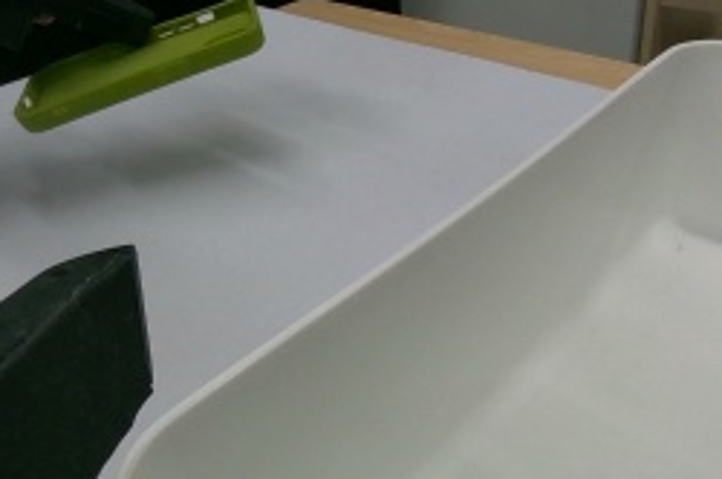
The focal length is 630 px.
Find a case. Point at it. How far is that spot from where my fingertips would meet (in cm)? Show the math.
Where the fingertips would meet: pixel (444, 260), depth ≈ 11.2 cm
Case: pixel (142, 67), depth ≈ 36.2 cm
Ahead = object depth - fingertip depth = 36.2 - 11.2 = 25.0 cm
Right of the fingertips ≈ -15.4 cm
Down from the fingertips ≈ -9.7 cm
Distance = sqrt(ahead^2 + right^2 + down^2) = sqrt(25.0^2 + (-15.4)^2 + (-9.7)^2) = 30.9 cm
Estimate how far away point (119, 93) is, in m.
0.358
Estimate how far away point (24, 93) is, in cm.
37.0
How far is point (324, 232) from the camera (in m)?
0.344
